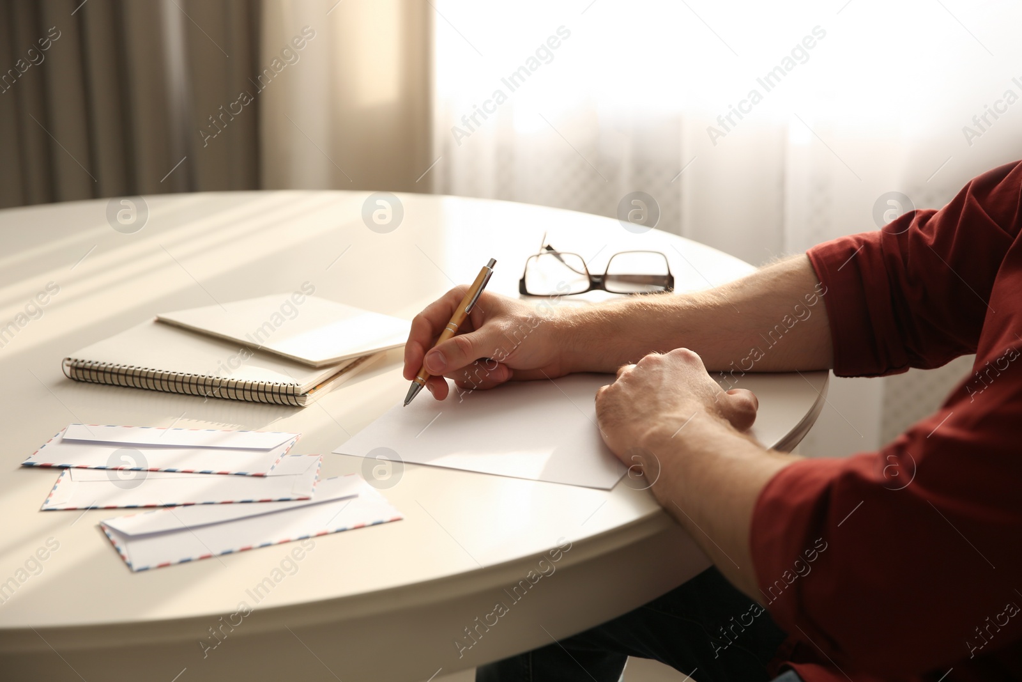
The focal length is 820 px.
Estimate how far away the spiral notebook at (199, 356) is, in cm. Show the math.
Edge pixels: (63, 370), (373, 356)
True span ≈ 32.2 cm
Span in the image = sqrt((373 - 63)^2 + (370 - 356)^2) = 310 px
Depth = focal length * true span / span in the image = 820 * 32.2 / 310 = 85.2 cm
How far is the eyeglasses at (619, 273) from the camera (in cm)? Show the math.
Edge pixels: (519, 280), (674, 280)
True span ≈ 21.7 cm
Span in the image = 674 - 519 = 155 px
Depth = focal length * true span / span in the image = 820 * 21.7 / 155 = 114.8 cm
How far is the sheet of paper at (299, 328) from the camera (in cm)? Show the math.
Edge pixels: (158, 316), (409, 328)
True span ≈ 29.1 cm
Span in the image = sqrt((409 - 158)^2 + (328 - 316)^2) = 251 px
Depth = focal length * true span / span in the image = 820 * 29.1 / 251 = 95.1 cm
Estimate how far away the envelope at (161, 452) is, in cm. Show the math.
Edge pixels: (45, 444), (287, 454)
True span ≈ 21.0 cm
Span in the image = sqrt((287 - 45)^2 + (454 - 444)^2) = 242 px
Depth = focal length * true span / span in the image = 820 * 21.0 / 242 = 71.2 cm
